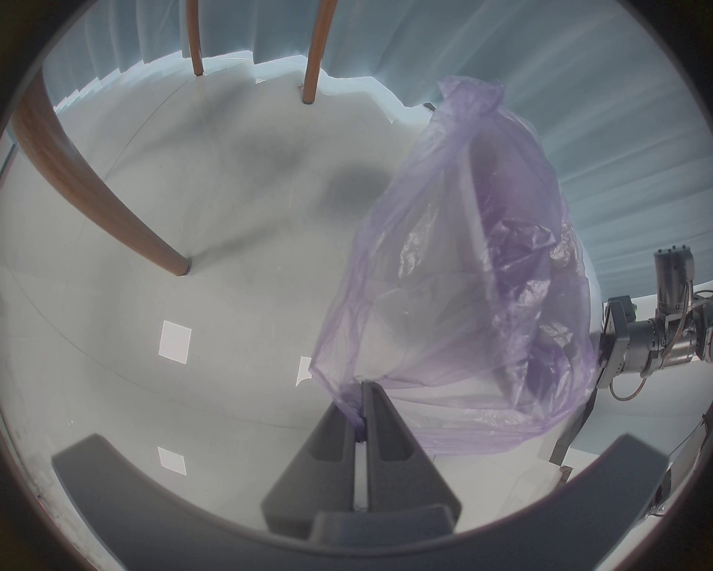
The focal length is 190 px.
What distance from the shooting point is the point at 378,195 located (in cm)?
34.9

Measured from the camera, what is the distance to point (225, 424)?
0.21m

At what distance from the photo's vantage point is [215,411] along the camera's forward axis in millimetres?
207

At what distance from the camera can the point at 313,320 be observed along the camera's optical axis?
0.904ft

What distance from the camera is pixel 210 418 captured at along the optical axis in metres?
0.20

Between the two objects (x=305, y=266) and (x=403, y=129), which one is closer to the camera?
(x=305, y=266)

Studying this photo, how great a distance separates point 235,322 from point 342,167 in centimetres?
32.4

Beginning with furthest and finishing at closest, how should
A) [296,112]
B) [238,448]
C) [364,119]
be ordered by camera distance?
1. [364,119]
2. [296,112]
3. [238,448]

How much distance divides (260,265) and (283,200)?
0.11 metres

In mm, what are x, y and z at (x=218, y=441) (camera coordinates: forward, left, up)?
(197, 205, -231)

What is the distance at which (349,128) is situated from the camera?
353 millimetres

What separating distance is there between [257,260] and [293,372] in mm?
168

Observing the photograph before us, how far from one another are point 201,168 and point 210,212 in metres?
0.09

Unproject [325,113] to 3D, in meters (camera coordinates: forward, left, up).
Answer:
(0.339, 0.068, 0.386)

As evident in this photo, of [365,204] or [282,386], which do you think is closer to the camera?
[282,386]

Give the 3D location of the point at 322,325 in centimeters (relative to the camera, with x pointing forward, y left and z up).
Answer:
(27.9, 4.9, -5.7)

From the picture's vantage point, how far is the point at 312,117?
1.070 feet

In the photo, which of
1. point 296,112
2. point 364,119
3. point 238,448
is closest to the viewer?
point 238,448

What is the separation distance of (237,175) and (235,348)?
0.27 m

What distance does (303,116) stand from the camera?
0.32 metres

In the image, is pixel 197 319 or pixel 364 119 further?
pixel 364 119

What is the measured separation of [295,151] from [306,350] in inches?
13.60

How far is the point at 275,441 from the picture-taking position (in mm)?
227
